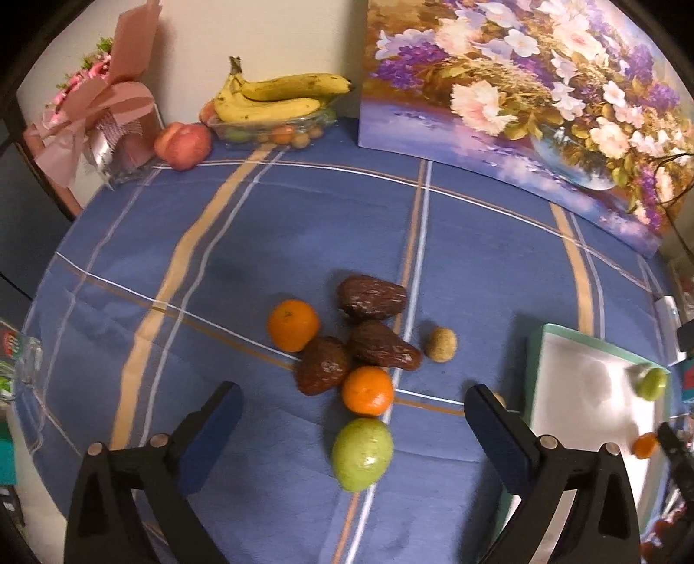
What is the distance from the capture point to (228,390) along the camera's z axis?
8.9cm

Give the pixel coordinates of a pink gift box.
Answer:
(100, 126)

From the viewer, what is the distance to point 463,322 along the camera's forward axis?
21.0 centimetres

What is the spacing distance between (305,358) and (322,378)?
0.019m

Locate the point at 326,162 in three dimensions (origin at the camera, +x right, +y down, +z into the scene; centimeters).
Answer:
(-3.0, -17.9, 30.2)

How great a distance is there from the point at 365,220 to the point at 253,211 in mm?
122

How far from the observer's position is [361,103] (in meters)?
0.270

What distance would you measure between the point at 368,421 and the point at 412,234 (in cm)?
17.5

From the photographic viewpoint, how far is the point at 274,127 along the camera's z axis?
29.6 centimetres

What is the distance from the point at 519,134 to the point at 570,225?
145 millimetres

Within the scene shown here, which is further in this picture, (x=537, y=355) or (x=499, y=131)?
(x=499, y=131)

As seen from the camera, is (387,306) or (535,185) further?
(535,185)

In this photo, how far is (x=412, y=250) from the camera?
0.240 m

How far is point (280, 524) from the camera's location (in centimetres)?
14.1

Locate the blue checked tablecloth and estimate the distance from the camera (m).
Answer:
(260, 243), 0.244 m

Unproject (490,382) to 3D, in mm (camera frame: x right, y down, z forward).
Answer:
(113, 64, 188)

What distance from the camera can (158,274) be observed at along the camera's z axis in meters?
0.232

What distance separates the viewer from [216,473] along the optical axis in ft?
0.512

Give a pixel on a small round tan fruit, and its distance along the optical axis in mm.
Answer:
(440,344), 186 mm

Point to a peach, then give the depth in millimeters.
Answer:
(183, 145), 279 millimeters

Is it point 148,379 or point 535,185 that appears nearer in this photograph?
point 148,379
